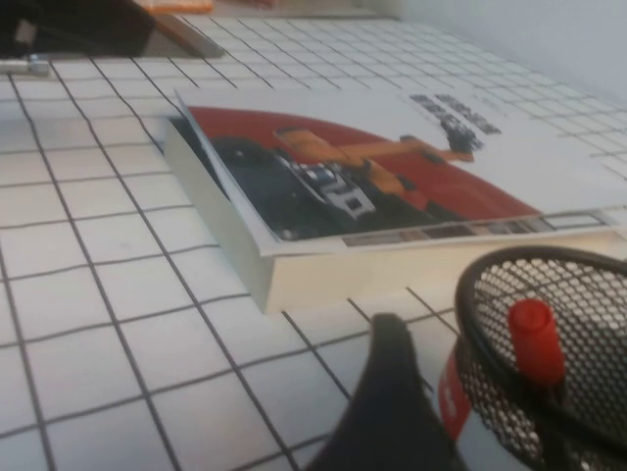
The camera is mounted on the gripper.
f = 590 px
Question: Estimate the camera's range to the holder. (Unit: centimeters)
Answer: 21.4 centimetres

